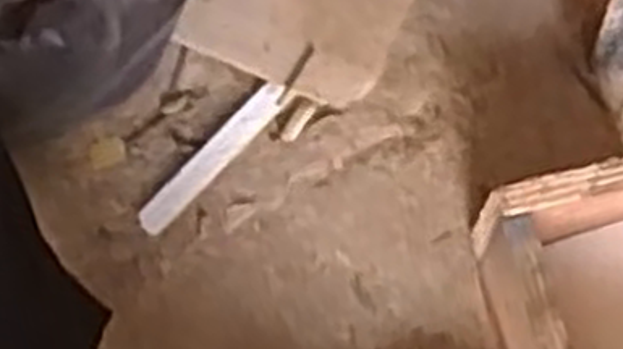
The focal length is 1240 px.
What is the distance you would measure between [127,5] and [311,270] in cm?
19.8

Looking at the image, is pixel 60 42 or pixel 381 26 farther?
pixel 381 26

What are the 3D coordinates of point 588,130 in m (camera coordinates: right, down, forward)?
(0.183, -0.030, 0.815)

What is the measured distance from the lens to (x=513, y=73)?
0.828m

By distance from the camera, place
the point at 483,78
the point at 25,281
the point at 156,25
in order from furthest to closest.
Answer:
the point at 483,78 > the point at 156,25 > the point at 25,281

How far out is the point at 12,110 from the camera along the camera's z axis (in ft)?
2.375

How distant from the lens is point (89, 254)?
0.793 meters

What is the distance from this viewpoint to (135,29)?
2.409ft

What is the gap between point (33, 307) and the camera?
0.618 metres

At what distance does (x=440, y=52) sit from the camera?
0.827 metres

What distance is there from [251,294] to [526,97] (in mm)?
225

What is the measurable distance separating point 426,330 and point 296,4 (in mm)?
228

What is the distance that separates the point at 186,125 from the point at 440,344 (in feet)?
0.708

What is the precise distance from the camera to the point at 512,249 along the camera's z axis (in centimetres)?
68.0

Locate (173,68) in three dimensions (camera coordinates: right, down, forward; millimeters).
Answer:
(-89, -69, 825)

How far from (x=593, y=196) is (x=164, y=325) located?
0.273 m

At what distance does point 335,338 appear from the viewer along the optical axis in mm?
767

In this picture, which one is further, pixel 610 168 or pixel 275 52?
pixel 275 52

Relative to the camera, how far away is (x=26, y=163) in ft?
2.653

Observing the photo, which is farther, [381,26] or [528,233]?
[381,26]

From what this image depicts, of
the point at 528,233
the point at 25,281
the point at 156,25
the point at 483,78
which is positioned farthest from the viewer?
the point at 483,78

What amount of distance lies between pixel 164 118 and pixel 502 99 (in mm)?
222

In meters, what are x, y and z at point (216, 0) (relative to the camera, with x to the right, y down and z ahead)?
(-0.062, -0.113, 0.822)
